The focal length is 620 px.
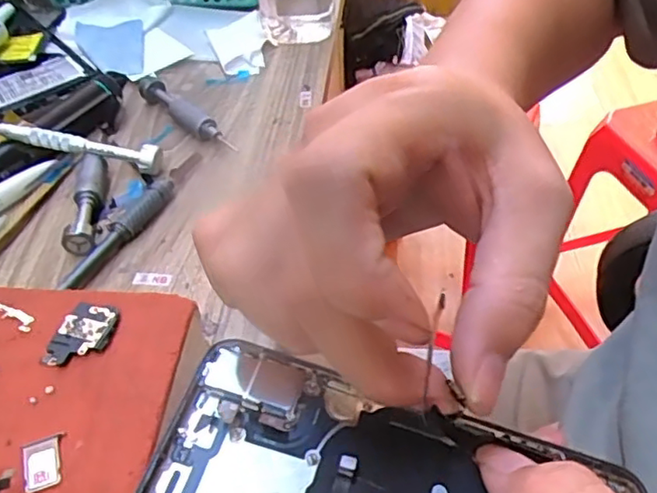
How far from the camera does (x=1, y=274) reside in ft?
1.09

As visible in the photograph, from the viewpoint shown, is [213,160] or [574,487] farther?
[213,160]

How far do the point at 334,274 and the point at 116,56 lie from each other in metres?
0.41

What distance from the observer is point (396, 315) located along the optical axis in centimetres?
15.3

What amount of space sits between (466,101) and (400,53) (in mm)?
1492

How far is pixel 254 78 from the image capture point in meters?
0.47

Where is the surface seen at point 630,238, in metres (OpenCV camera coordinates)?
(0.253, -0.007, 0.518)

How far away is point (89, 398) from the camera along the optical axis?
232mm

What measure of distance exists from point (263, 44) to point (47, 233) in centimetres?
23.2

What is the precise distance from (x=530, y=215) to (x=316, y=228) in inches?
2.91

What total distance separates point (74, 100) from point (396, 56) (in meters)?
1.30

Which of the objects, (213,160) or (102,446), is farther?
(213,160)

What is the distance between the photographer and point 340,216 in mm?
147

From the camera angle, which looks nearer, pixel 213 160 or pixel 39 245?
pixel 39 245

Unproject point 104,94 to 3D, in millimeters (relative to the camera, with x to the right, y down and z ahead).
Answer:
(-154, -105, 425)

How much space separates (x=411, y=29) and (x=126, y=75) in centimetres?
125.5

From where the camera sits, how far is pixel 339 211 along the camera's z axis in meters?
0.15

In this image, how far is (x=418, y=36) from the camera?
5.292 feet

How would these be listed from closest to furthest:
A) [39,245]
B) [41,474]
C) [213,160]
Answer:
[41,474]
[39,245]
[213,160]

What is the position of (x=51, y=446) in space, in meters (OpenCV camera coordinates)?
(-0.098, 0.071, 0.217)

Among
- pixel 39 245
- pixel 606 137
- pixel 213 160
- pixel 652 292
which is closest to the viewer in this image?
pixel 652 292

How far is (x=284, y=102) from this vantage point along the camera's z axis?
17.23 inches

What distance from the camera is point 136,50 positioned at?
1.601 ft
